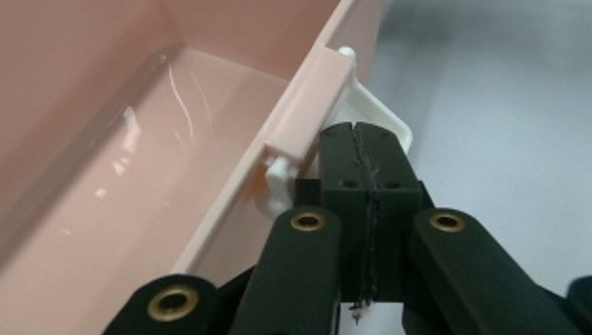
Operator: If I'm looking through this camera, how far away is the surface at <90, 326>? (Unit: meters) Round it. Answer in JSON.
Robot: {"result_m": 0.19}
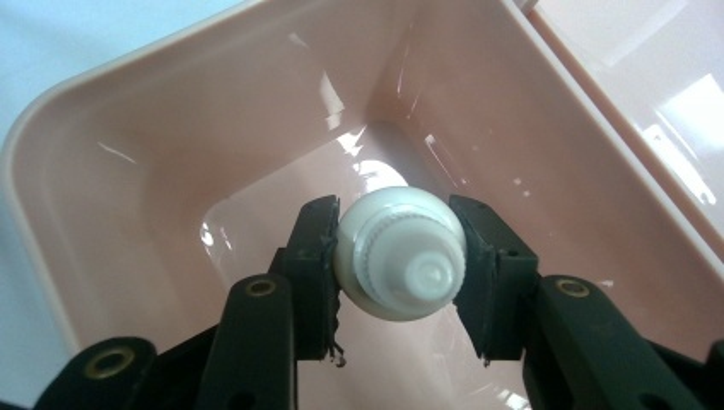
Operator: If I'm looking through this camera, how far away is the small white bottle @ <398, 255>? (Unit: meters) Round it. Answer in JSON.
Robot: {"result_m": 0.07}
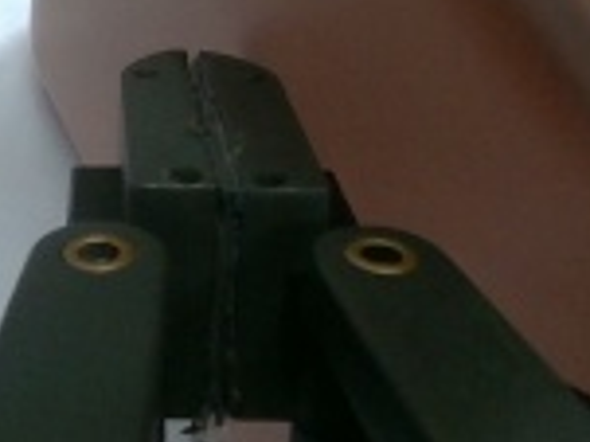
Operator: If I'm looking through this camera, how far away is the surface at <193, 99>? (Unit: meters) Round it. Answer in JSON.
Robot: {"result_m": 0.10}
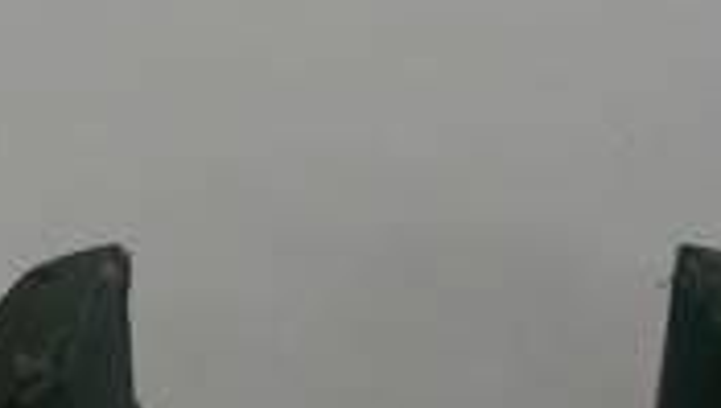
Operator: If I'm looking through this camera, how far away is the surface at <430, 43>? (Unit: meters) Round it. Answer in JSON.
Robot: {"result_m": 0.22}
